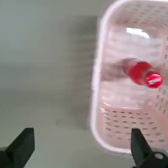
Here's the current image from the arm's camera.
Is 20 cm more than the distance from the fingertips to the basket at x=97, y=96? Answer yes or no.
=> yes
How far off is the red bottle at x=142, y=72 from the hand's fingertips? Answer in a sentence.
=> Right now, the red bottle at x=142, y=72 is 18.7 cm from the gripper tips.
